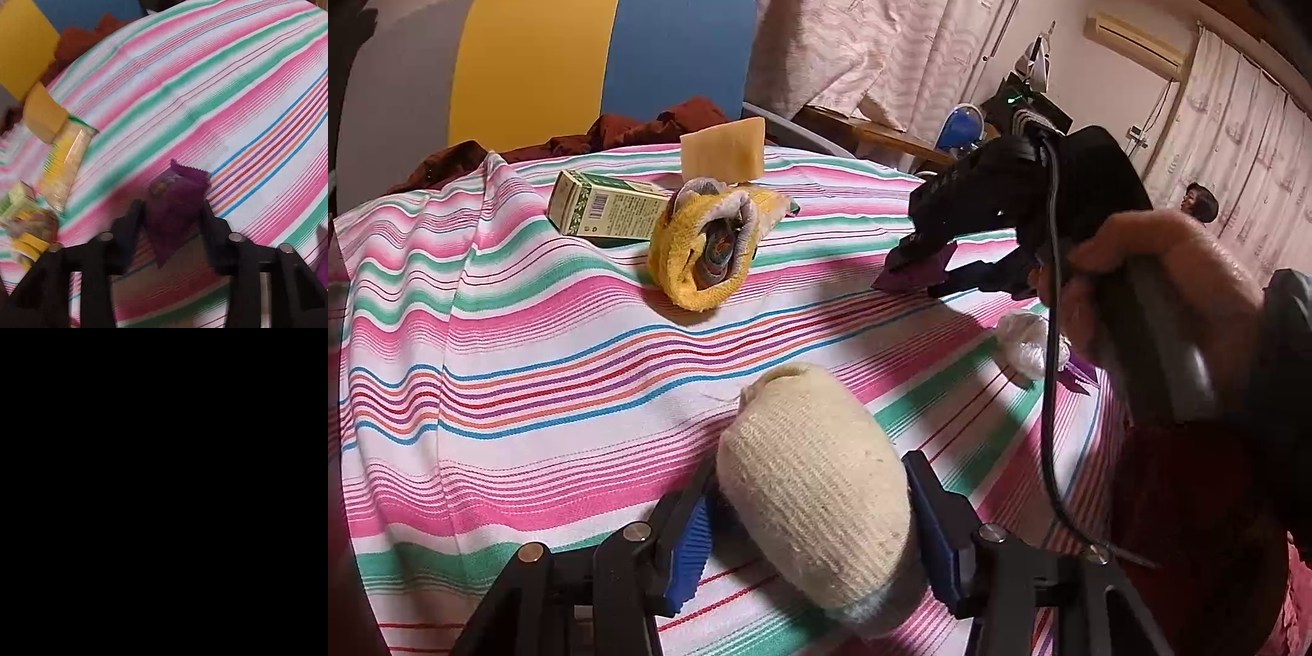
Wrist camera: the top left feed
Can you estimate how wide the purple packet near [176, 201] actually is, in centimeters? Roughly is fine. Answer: About 3 cm.
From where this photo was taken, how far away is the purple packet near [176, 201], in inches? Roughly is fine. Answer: About 4 in.
